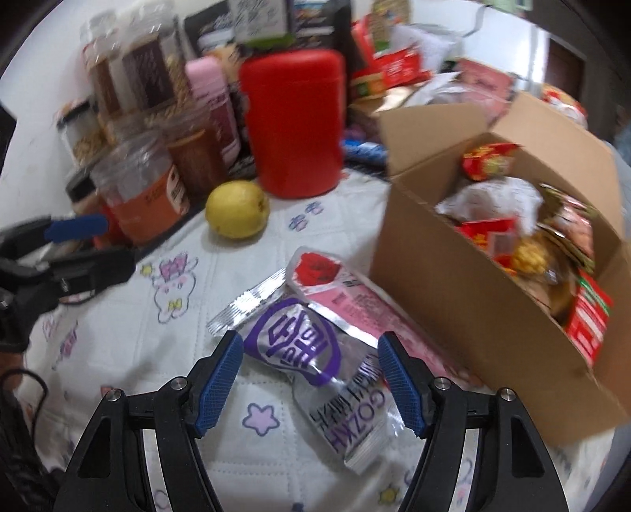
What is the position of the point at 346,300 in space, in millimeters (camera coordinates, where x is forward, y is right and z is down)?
(148, 22, 20)

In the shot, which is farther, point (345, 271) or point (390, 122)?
point (345, 271)

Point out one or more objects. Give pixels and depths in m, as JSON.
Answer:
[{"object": "purple logo", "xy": [299, 347], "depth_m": 0.116}, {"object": "pink packet", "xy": [355, 295], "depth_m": 0.155}, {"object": "open cardboard box", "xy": [473, 315], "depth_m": 0.107}]

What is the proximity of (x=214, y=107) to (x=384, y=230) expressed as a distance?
251 millimetres

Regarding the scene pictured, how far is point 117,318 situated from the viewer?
0.170 meters

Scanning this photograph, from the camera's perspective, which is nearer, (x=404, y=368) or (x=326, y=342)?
(x=404, y=368)

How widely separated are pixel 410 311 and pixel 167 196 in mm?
230

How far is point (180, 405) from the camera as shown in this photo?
65 mm

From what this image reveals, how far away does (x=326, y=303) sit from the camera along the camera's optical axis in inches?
5.62

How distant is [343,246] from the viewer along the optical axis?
206 millimetres

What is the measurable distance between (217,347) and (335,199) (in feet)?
0.640

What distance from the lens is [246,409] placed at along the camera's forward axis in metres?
0.129

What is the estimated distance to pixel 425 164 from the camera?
13.4 cm

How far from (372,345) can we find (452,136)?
0.558 feet

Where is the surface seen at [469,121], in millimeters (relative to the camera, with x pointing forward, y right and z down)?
(166, 155, -143)

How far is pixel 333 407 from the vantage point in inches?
4.08

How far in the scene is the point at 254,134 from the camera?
8.02 inches

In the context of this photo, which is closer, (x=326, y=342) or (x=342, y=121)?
(x=326, y=342)
